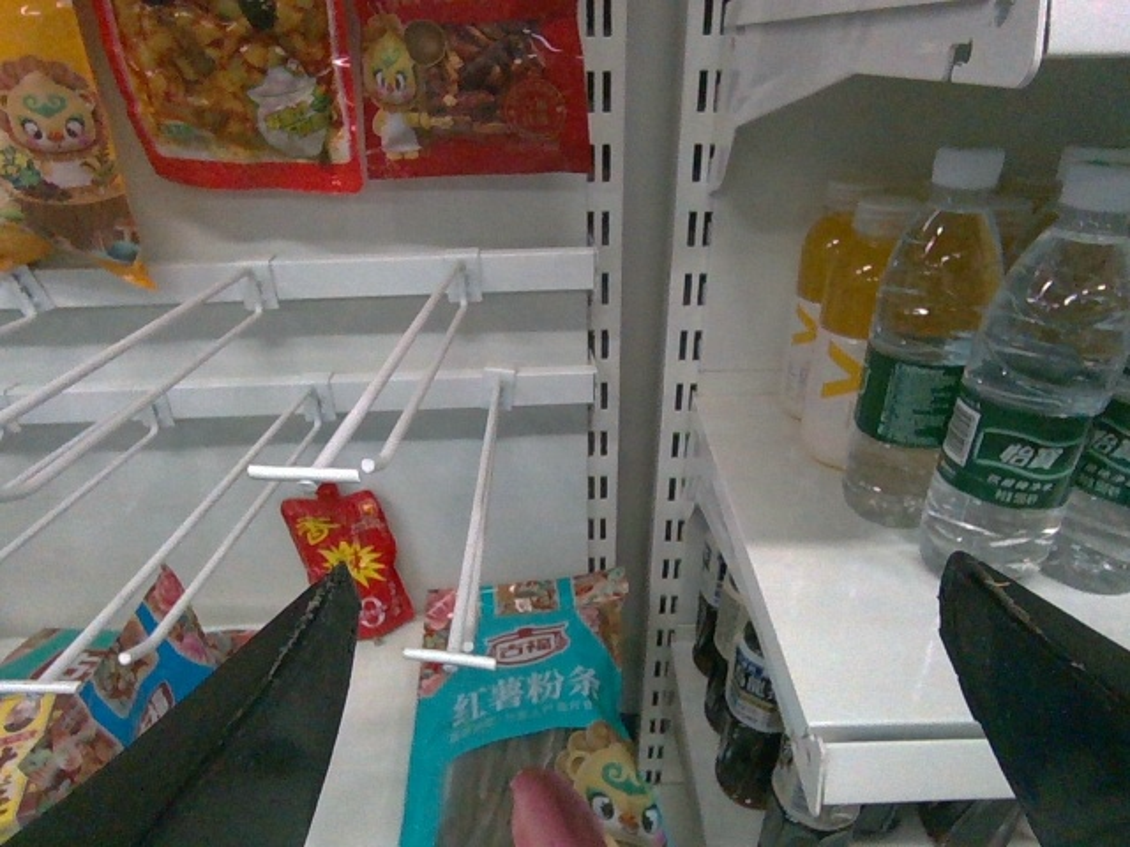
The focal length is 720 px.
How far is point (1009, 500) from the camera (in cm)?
35.5
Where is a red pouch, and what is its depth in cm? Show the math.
Pixel: (472, 83)
Edges: (363, 89), (583, 83)
Size in the image = sqrt((583 - 363)^2 + (89 - 83)^2) = 220 px
Physical size ≈ 13.8 cm
Distance = focal length * physical size / size in the image = 720 * 13.8 / 220 = 45.2 cm
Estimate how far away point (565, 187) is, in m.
0.52
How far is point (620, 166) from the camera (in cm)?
52.4
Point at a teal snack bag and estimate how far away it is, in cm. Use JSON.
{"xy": [542, 710], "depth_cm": 55.6}
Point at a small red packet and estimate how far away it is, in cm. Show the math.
Pixel: (336, 530)
Edges: (309, 579), (395, 542)
Size in the image = sqrt((395 - 309)^2 + (579 - 542)^2) = 94 px
Physical size ≈ 8.7 cm
Distance = focal length * physical size / size in the image = 720 * 8.7 / 94 = 66.6 cm
